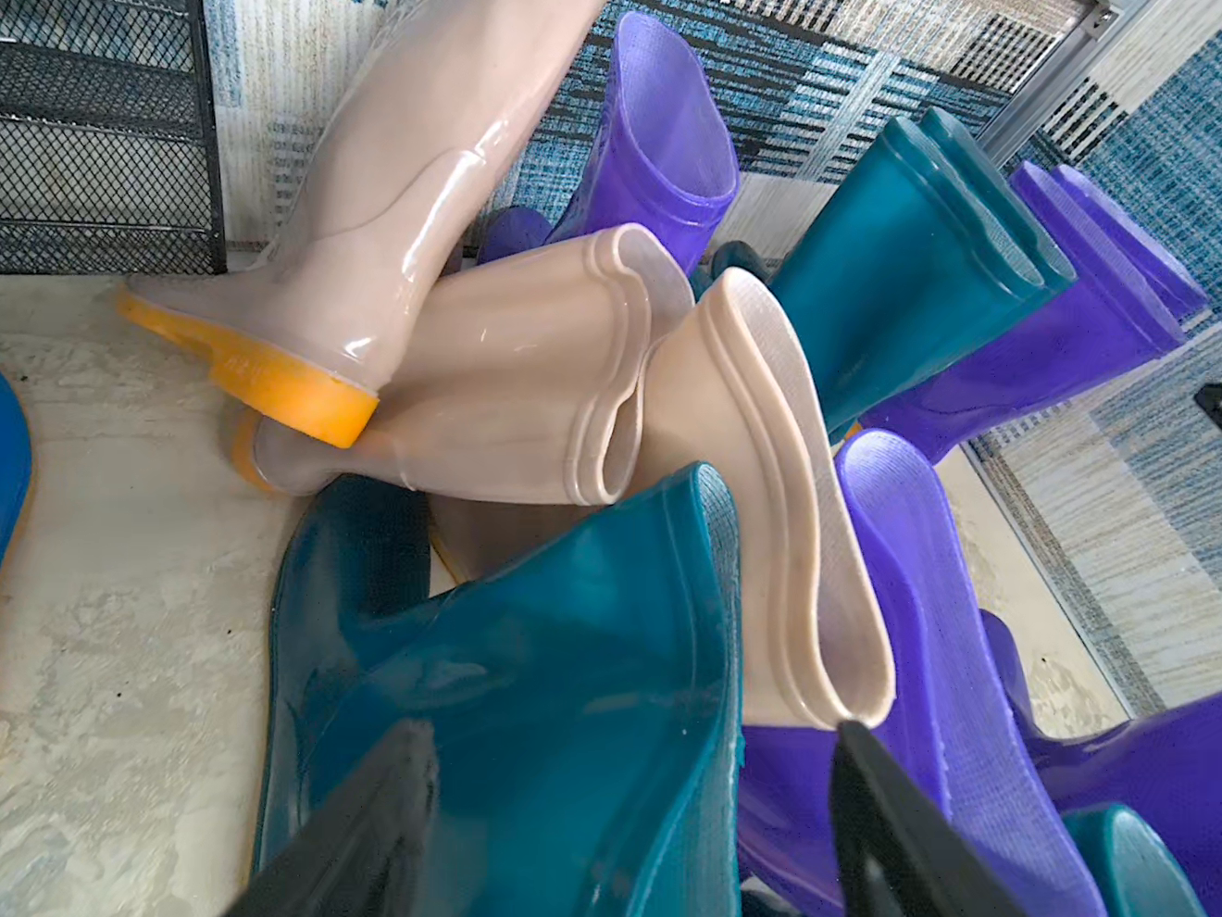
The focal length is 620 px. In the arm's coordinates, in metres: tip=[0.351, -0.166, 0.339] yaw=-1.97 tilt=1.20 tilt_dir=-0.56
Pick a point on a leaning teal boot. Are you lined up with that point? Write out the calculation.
Leaning teal boot: at (544, 681)
Where the gripper would land, going straight down: (395, 895)
Offset right in the picture ≈ 0.022 m
Offset up in the picture ≈ 0.053 m
Picture right, in the arm's axes = (cos(yaw), sin(yaw)) = (cos(-1.97), sin(-1.97)) = (-0.389, -0.921)
Picture up, in the arm's axes = (-sin(yaw), cos(yaw)) = (0.921, -0.389)
Move = offset right * picture right + offset up * picture up = 0.022 * (-0.389, -0.921) + 0.053 * (0.921, -0.389) = (0.040, -0.041) m
New position = tip + move = (0.351, -0.166) + (0.040, -0.041) = (0.391, -0.207) m
Distance to move = sqrt(0.040^2 + (-0.041)^2) = 0.057 m
Lined up (within 0.02 m)? 0.057 >= 0.02, so no
